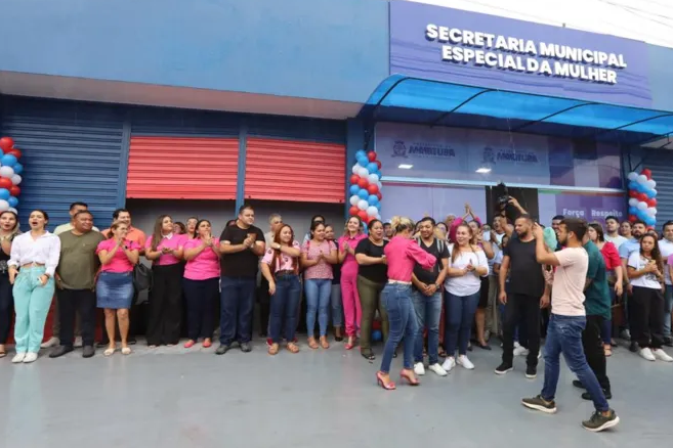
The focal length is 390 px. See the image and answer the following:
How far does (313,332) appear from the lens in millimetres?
5436

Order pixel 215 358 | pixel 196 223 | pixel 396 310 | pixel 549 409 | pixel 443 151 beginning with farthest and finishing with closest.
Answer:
pixel 443 151 > pixel 196 223 > pixel 215 358 > pixel 396 310 > pixel 549 409

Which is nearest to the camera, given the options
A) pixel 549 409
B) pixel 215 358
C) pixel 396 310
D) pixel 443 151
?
pixel 549 409

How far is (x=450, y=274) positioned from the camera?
4.18m

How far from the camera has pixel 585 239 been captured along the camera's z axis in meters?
2.91

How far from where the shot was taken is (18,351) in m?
4.74

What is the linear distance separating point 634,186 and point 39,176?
10.0 metres

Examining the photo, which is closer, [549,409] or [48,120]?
[549,409]

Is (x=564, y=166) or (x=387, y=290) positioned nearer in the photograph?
(x=387, y=290)

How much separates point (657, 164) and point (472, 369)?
282 inches

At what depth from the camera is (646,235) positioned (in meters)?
4.38

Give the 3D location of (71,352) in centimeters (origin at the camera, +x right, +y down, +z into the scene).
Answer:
(-300, 147, 499)

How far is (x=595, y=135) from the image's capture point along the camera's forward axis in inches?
274

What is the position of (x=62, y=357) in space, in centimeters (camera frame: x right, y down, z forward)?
(-296, 147, 479)

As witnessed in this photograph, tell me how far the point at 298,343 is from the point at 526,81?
5.76 metres

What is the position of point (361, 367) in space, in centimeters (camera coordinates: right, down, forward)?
(29, 153, 424)

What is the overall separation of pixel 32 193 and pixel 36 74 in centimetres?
172

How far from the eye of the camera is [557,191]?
7.00 meters

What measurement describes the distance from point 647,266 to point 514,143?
335 centimetres

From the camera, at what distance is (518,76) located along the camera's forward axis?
6.56 m

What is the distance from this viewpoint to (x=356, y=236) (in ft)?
17.5

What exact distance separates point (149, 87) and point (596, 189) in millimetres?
7870
